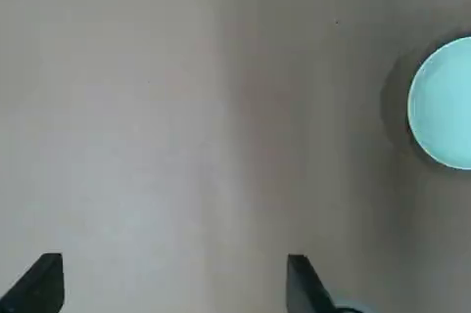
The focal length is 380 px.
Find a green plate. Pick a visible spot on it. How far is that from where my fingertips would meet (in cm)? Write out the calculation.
Where the fingertips would meet: pixel (177, 260), depth ~ 15.6 cm
Green plate: pixel (461, 102), depth ~ 57.5 cm
Forward = object depth - fingertip depth = 57.5 - 15.6 = 41.9 cm
Right of the fingertips ~ 41.2 cm
Down from the fingertips ~ -10.5 cm
Total distance = sqrt(forward**2 + right**2 + down**2) = sqrt(41.9**2 + 41.2**2 + (-10.5)**2) = 59.7 cm
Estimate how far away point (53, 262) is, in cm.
13.2
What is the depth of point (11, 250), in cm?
60.9
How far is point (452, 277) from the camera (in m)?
0.615
